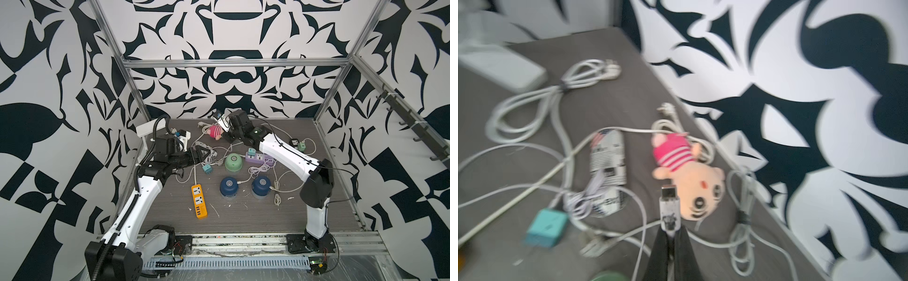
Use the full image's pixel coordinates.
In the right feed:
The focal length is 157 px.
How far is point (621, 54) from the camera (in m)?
0.468
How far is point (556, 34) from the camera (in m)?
0.443
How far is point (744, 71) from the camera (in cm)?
35.8
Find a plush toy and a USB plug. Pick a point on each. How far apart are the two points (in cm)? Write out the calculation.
Plush toy: pixel (669, 153), depth: about 32.2 cm
USB plug: pixel (668, 201), depth: about 7.6 cm
Gap across the image: about 0.9 cm
Depth gap = 32.2 - 7.6 = 24.6 cm
Total distance = sqrt(gap across the image^2 + depth gap^2) = sqrt(0.9^2 + 24.6^2) = 24.6 cm
